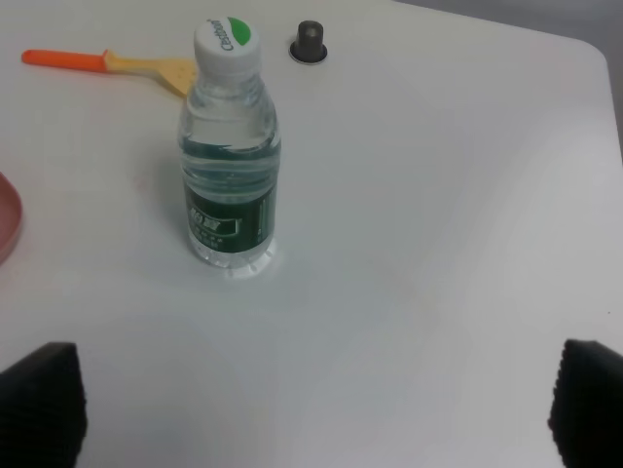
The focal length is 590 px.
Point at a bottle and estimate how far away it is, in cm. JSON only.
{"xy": [230, 145], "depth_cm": 32.2}
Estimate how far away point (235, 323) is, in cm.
39.8
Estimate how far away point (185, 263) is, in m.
0.419
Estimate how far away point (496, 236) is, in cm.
46.7
